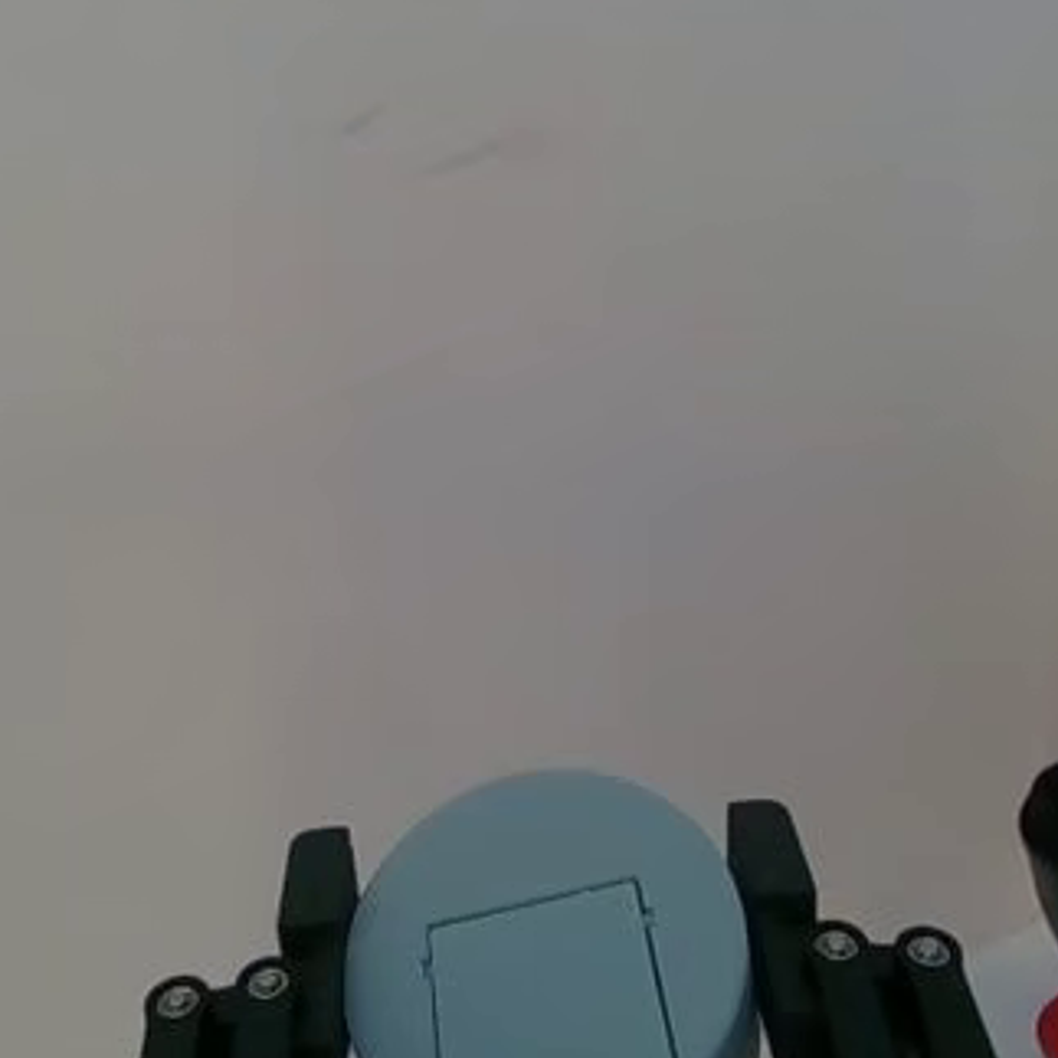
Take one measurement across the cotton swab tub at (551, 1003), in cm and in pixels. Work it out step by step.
Real span ≈ 5.1 cm
Opposite edges: (349, 969), (748, 946)
Span in the image = √((748 − 349)² + (969 − 946)²) = 400 px
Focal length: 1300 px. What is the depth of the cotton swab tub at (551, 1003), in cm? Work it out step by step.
Depth = focal length × real span / span in the image = 1300 × 5.1 / 400 = 16.6 cm
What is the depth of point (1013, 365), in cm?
43.3
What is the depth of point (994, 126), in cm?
41.0
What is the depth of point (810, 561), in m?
0.434
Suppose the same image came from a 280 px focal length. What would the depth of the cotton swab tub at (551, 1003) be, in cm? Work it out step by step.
Depth = focal length × real span / span in the image = 280 × 5.1 / 400 = 3.6 cm
